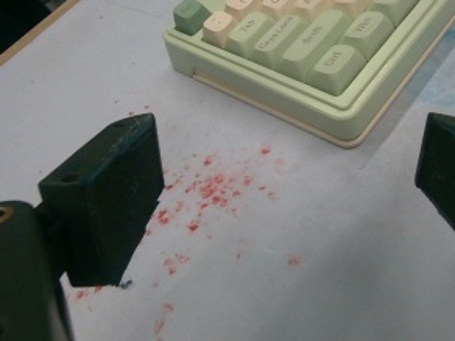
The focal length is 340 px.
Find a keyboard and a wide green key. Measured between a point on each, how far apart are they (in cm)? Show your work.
Keyboard: pixel (310, 41), depth: about 15.7 cm
Wide green key: pixel (190, 11), depth: about 19.5 cm
Gap across the image: about 7.2 cm
Depth gap = 19.5 - 15.7 = 3.8 cm
Total distance = sqrt(gap across the image^2 + depth gap^2) = sqrt(7.2^2 + 3.8^2) = 8.1 cm
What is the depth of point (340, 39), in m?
0.156
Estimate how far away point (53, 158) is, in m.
0.226
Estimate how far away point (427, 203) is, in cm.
12.9
